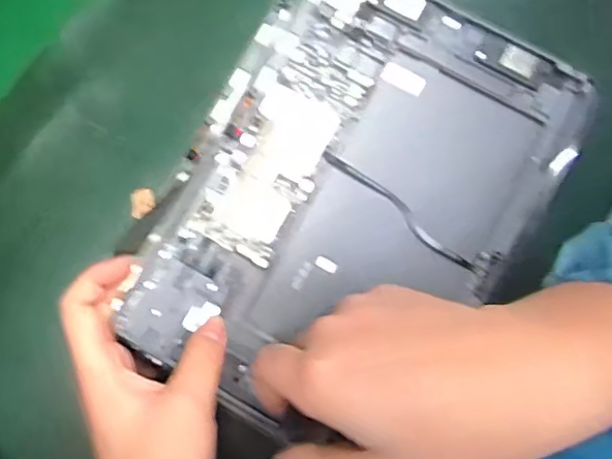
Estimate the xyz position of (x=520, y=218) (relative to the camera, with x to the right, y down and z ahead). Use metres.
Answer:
(0.111, -0.007, 0.348)

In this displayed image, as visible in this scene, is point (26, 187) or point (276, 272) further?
point (26, 187)

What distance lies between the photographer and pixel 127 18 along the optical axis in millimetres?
400

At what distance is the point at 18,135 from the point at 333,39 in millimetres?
219

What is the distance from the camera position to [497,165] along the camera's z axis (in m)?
0.354

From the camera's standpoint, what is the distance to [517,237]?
346 mm

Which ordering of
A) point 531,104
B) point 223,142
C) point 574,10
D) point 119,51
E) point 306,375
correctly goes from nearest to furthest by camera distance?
point 306,375
point 223,142
point 531,104
point 119,51
point 574,10

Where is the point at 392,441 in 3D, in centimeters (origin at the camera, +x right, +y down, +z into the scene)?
(3.1, 8.4, 25.1)

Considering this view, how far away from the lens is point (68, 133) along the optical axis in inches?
14.86

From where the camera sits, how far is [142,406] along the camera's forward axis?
272mm

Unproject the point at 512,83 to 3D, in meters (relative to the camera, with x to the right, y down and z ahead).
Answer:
(0.111, -0.083, 0.354)

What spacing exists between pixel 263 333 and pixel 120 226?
133 millimetres

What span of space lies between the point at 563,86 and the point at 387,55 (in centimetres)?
9.6

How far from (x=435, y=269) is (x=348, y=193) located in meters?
0.061

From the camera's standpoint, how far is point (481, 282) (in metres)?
0.342

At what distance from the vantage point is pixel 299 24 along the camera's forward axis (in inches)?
13.41

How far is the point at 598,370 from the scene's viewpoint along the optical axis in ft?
0.875

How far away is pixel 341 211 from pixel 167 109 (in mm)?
154

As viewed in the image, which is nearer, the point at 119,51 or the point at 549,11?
the point at 119,51

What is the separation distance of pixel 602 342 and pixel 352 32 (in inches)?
7.78

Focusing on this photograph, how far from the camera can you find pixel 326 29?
34.2 centimetres

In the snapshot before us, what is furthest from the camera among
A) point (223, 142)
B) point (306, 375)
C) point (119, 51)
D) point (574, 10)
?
point (574, 10)

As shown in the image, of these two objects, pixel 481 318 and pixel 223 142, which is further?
pixel 223 142
